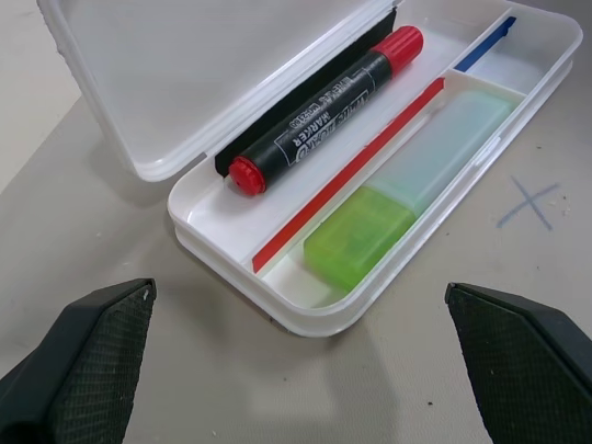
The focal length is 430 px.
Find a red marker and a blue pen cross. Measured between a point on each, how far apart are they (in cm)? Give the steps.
Red marker: pixel (322, 111), depth ≈ 18.5 cm
Blue pen cross: pixel (528, 203), depth ≈ 16.8 cm
Gap across the image ≈ 9.0 cm
Depth gap = 18.5 - 16.8 = 1.7 cm
Straight-line distance = √(gap across the image² + depth gap²) = √(9.0² + 1.7²) = 9.2 cm
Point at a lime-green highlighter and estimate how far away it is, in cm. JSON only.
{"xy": [360, 236], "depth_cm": 15.8}
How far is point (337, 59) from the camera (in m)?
0.203
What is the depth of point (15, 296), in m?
0.188
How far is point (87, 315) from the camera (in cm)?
7.4
